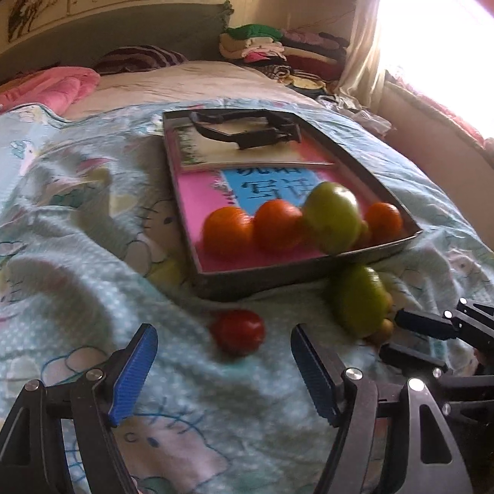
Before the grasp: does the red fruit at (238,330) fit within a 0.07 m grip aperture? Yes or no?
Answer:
Yes.
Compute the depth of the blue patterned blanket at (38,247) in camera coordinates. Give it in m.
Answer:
0.159 m.
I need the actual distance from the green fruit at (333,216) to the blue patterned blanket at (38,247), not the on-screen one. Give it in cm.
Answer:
23.4 cm.
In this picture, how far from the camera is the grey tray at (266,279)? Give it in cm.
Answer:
14.3 cm.
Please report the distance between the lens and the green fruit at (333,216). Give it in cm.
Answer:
12.6 cm.
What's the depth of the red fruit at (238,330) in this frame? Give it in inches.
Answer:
5.1 in.
